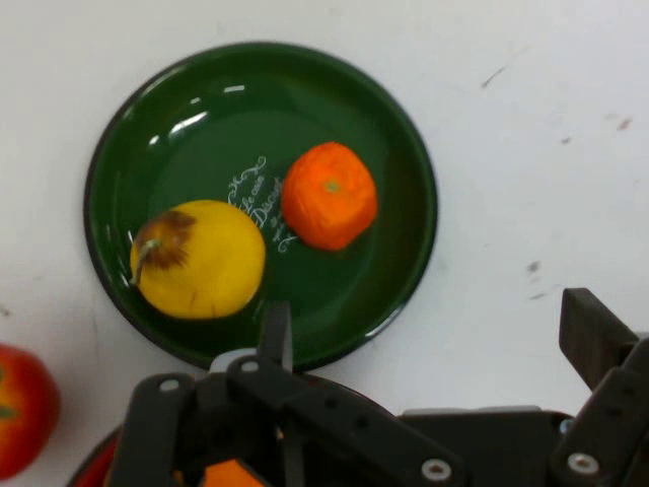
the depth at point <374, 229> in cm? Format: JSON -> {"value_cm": 41.6}
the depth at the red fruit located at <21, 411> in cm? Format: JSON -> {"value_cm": 32.6}
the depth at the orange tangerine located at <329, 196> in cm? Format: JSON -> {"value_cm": 37.2}
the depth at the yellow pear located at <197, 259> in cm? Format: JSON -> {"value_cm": 33.0}
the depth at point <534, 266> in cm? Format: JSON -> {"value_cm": 41.8}
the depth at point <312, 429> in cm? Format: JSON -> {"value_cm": 11.1}
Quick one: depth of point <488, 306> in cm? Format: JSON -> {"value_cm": 40.8}
